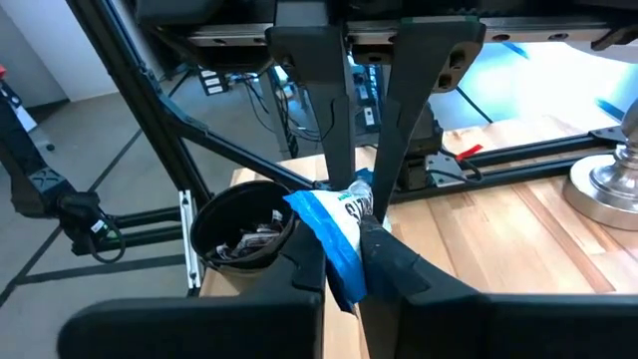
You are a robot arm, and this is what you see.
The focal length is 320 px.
closest to cam between the point at <395, 322> and the blue wrapper at <334, 228>? Format: JSON
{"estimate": "point at <395, 322>"}
I'm trying to tell which is farther from the camera, the point at <67, 208> or the point at <99, 122>. Format: JSON
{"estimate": "point at <99, 122>"}
Need the closer of the point at <302, 61> and the point at <512, 207> to the camera. Format: JSON
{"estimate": "point at <302, 61>"}
Tell me whether the point at <230, 322> is closer to the camera than the point at <605, 199>. Format: JSON
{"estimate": true}
If you measured straight from the blue wrapper at <334, 228> to the point at <605, 199> with a ruler, what would you get? Measure in centimetres. Format: JSON
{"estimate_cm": 53.0}
